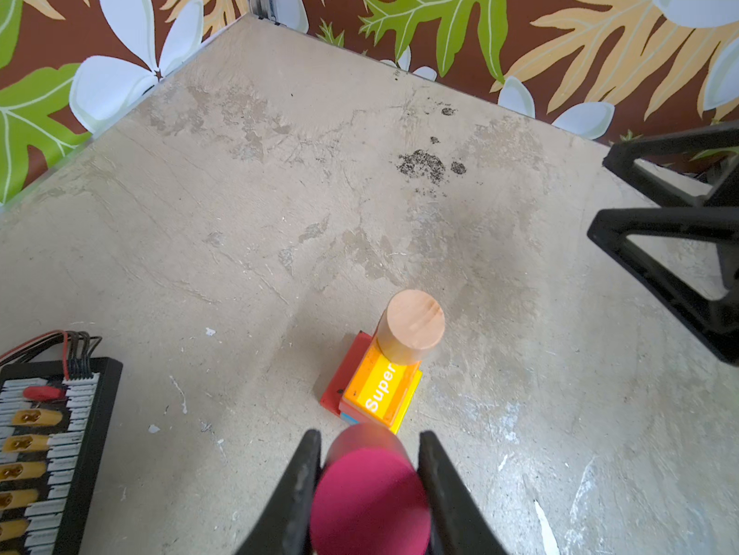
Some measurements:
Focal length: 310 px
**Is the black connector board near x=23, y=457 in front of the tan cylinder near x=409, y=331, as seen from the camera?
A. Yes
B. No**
B

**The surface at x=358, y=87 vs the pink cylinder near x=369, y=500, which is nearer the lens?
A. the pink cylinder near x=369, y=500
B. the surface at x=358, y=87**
A

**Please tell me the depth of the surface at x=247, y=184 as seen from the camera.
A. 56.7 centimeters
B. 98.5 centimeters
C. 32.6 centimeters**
C

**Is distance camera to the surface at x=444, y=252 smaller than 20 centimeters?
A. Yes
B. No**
B

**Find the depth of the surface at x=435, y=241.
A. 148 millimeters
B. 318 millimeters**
B

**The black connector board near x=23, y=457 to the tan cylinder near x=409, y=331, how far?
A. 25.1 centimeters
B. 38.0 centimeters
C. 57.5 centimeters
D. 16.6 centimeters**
A

